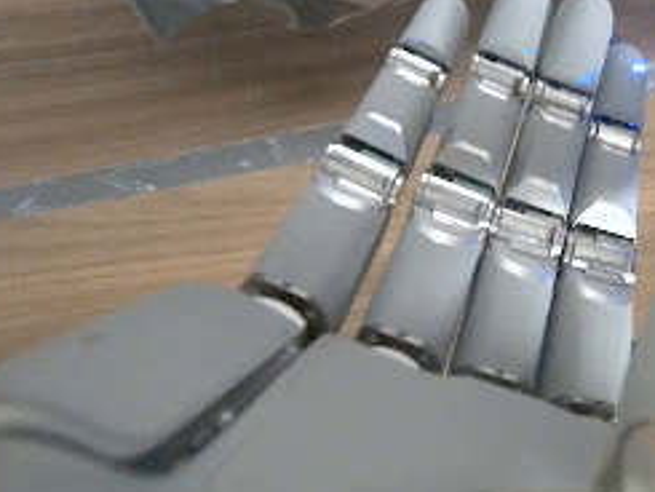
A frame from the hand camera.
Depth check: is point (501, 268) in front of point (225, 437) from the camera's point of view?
nope
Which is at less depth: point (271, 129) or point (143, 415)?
point (143, 415)
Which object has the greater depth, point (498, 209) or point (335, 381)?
point (498, 209)
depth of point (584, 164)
11.0 centimetres
